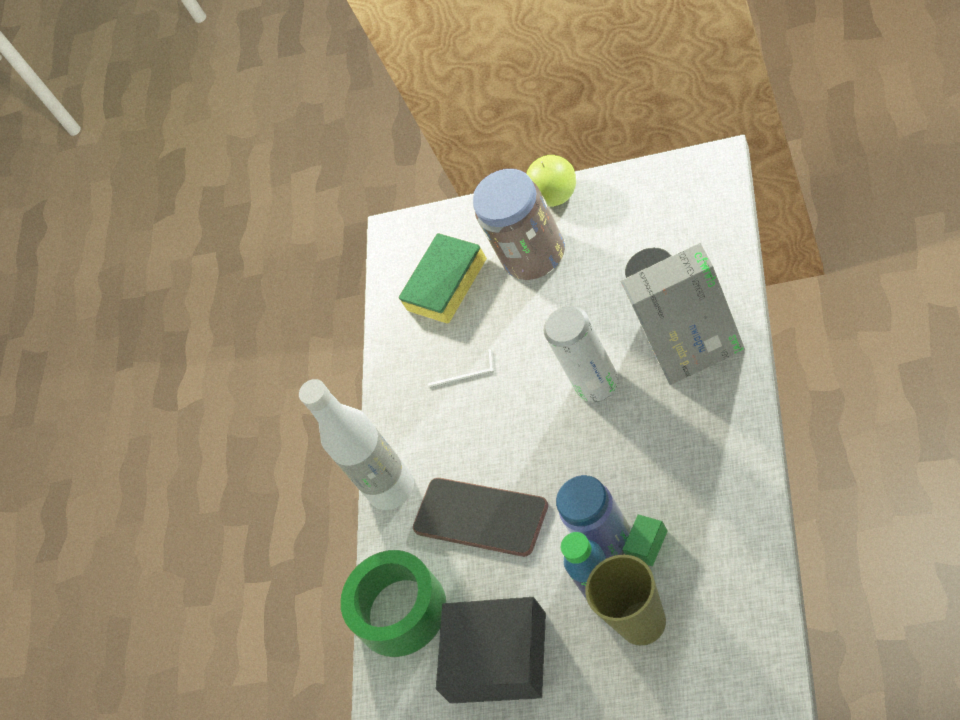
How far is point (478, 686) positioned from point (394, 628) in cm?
12.4

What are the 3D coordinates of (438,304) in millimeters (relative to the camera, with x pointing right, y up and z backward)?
(-51, 68, -2068)

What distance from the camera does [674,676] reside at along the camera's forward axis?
1.75 m

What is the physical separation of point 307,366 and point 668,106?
0.97 metres

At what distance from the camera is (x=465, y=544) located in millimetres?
1913

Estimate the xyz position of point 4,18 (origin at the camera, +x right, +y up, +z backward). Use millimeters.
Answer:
(-1138, 818, -4029)

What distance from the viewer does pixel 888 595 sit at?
257.6cm

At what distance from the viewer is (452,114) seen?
8.351ft

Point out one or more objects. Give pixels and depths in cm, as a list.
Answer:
- sponge [442, 277]: 208.8 cm

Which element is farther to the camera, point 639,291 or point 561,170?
point 561,170

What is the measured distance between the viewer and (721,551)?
1809 millimetres

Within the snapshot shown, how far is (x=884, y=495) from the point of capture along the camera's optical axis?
8.735ft

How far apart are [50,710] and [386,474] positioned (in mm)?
1328

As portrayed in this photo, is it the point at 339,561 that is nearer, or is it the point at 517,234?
the point at 517,234

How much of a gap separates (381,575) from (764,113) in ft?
3.43

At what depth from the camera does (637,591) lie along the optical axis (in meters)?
1.79

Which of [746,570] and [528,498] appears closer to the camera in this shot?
[746,570]

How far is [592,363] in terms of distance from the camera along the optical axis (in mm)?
1892
